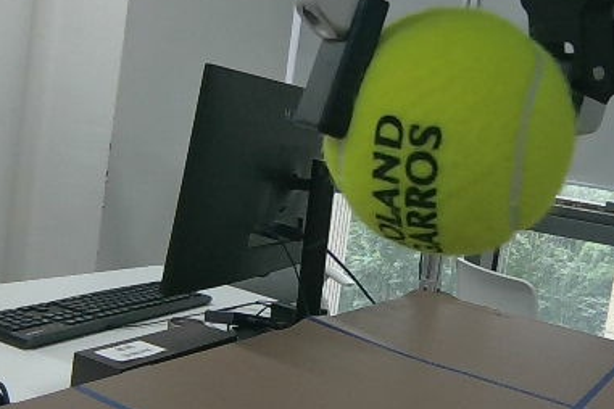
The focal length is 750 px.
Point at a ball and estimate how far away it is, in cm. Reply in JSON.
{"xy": [450, 161], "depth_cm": 20.6}
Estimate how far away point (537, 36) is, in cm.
25.7
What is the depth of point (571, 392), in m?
0.936
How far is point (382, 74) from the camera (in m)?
0.210
